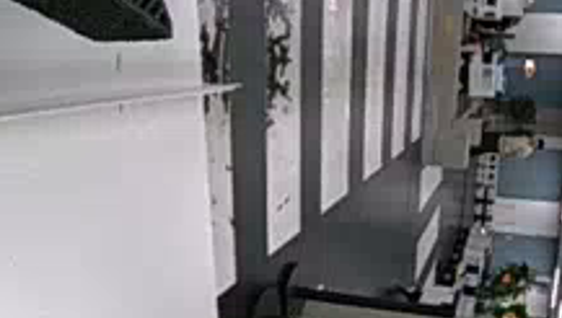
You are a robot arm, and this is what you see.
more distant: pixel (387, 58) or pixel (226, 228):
Pixel (387, 58).
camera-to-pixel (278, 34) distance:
2.66 metres.
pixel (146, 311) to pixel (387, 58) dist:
4.28 metres.
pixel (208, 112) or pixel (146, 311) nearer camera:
Pixel (146, 311).
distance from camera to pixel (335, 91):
3.46 metres.
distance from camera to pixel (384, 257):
5.19 metres.
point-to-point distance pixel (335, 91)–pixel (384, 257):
2.28 metres.
